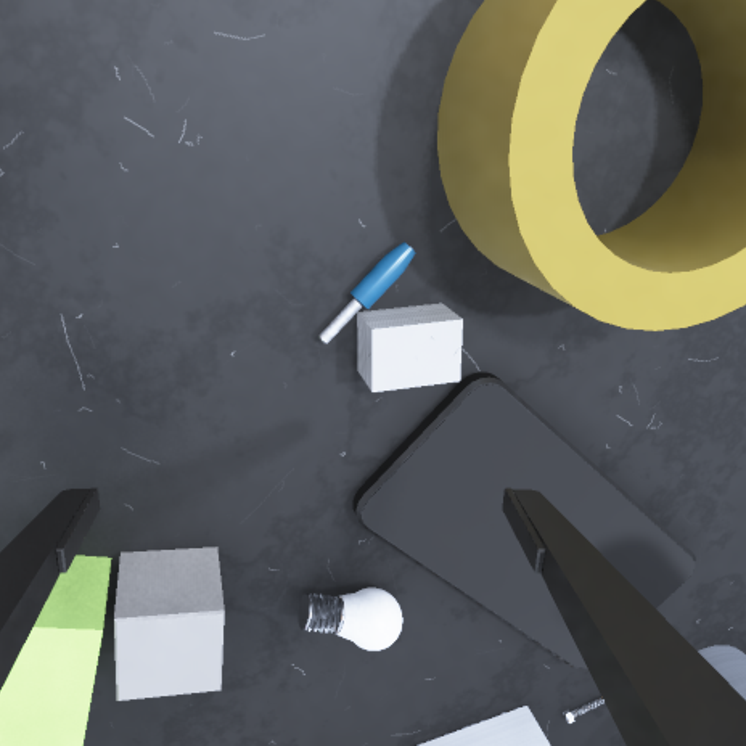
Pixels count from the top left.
Q: What is the two-direction offset between the gripper axis and the roll of tape at (741, 164)? I need it in mm. Use a full sentence.
A: Relative to where the gripper currently aims, the roll of tape at (741, 164) lies 136 millimeters to the right and 72 millimeters up.
Q: Relative to the hand, does the block at (409, 346) fall on the left or right? Tell me briefly.
A: The block at (409, 346) lies to the gripper's right.
Q: Is the gap between the fingertips and the block at (168, 623) smaller than 60 millimeters? (yes/no)
A: no
Q: Does the plug at (372, 288) sit on the left-hand side of the gripper in this picture? (yes/no)
A: no
Q: Give the horizontal offset in the image from the fingertips to the block at (55, 664). I need it in mm. Use a full sentence.
A: The off-center distance of the block at (55, 664) from the gripper centerline is 78 millimeters to the left.
